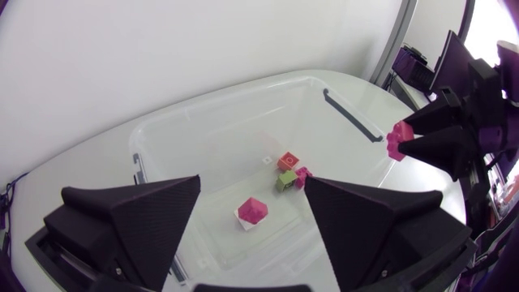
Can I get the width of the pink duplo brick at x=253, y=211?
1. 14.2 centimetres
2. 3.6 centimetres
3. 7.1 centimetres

2

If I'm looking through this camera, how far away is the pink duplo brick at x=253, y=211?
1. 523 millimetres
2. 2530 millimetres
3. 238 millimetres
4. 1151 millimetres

3

